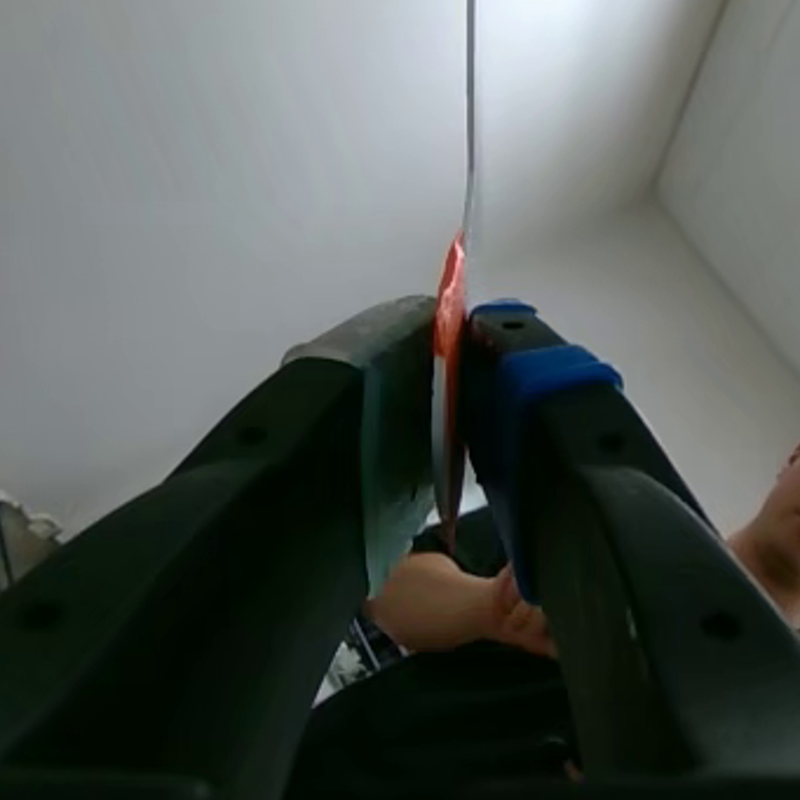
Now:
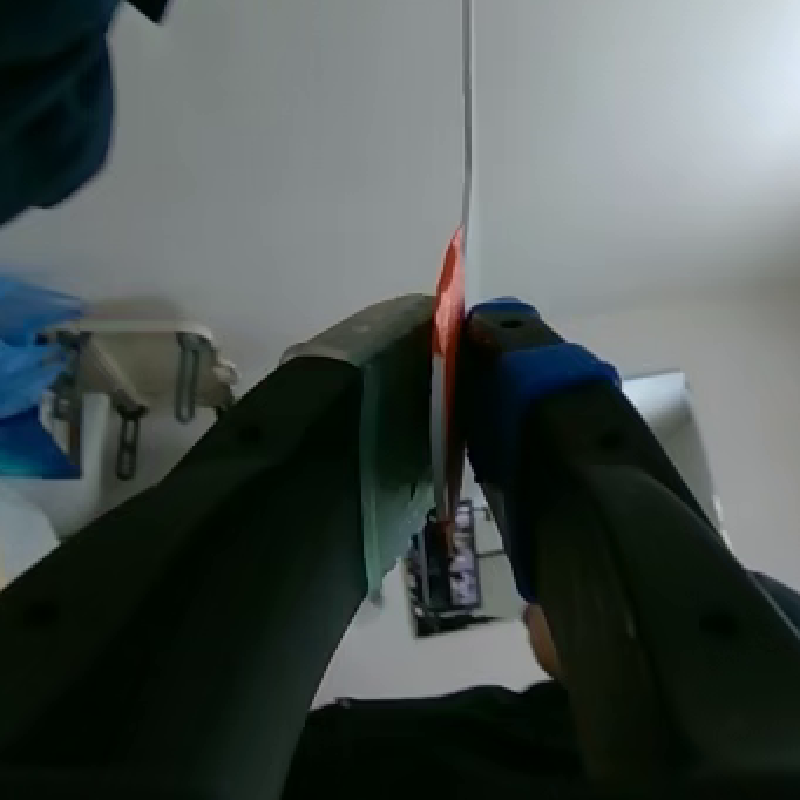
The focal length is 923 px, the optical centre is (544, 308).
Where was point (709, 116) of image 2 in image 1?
[416, 96]
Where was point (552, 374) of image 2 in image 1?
on the gripper
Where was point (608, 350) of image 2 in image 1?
hidden
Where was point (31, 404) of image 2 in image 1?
out of view
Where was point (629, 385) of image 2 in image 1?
hidden
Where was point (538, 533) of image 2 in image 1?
on the gripper
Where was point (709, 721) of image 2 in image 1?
on the gripper
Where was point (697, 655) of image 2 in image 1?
on the gripper
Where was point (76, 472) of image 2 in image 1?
out of view
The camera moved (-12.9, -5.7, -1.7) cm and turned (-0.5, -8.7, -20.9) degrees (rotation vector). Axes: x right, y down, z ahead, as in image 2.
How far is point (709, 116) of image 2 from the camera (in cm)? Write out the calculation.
Match in image 1: (416, 96)
Lens distortion: small
With the camera's turn undone = (416, 96) rotated by (0.5, 8.7, 20.9) degrees = (639, 82)
Shift in x = 639 - 709 = -70 px
Pixels from centre = 639 - 544 = 95 px
Depth = (focal length · move right - pixels from centre · move ahead) / shift = (923 · (-12.9) - 95 · (-1.7)) / (-70) = (-11906.7 - (-161.5)) / (-70) = -11745.2 / (-70) = 167.8 cm
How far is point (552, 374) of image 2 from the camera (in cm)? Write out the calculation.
Match in image 1: it moves with the camera, so can't triangulate
Depth by eye ≈ 10.2 cm
